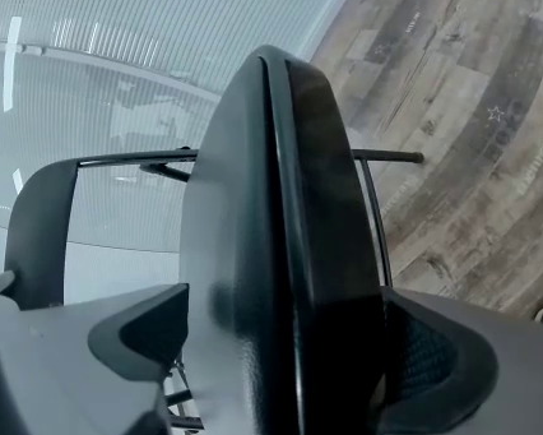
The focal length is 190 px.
How far is the surface at (153, 133) from where the picture was taken (cm)? Answer in JSON.
Answer:
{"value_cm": 76.2}
How far is the surface at (142, 98) from where the picture was taken (cm)? Answer in JSON.
Answer:
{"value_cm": 63.6}
How far is the surface at (442, 197) from where the picture was taken (cm)? Answer in JSON.
Answer:
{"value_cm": 32.4}
